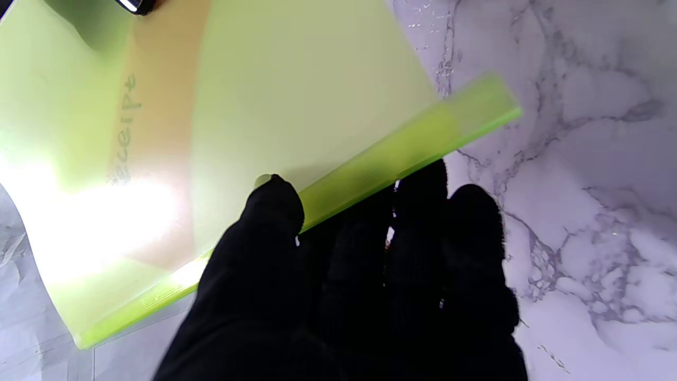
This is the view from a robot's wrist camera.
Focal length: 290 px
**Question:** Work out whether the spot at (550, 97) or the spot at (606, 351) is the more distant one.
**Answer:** The spot at (606, 351)

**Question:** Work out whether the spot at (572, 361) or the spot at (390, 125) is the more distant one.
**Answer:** The spot at (572, 361)

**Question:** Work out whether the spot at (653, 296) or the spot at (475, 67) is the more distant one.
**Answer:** The spot at (475, 67)

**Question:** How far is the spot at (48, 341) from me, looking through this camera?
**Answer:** 0.511 meters

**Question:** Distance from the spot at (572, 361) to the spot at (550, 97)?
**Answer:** 0.199 meters

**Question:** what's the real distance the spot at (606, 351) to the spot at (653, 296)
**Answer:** 0.064 meters

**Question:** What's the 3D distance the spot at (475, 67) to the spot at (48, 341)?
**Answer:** 0.766 meters

